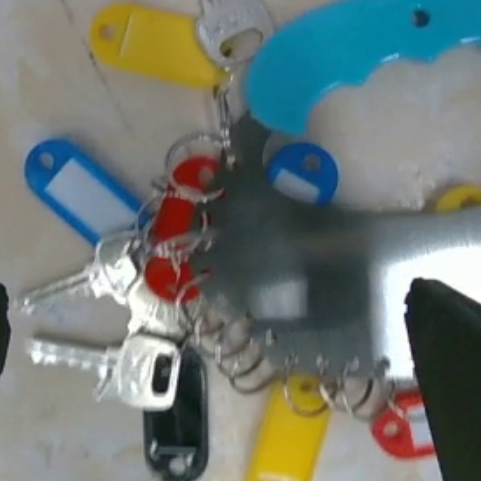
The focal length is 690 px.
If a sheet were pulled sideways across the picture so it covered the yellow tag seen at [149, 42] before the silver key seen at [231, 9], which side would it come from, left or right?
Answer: left
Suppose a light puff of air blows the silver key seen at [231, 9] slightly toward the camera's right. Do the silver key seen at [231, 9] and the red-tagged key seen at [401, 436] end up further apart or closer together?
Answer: closer together
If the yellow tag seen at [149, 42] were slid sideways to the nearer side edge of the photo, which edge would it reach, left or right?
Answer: left
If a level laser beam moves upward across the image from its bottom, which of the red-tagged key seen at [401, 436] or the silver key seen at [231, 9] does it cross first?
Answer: the red-tagged key
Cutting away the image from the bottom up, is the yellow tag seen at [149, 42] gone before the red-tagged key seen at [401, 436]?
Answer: no
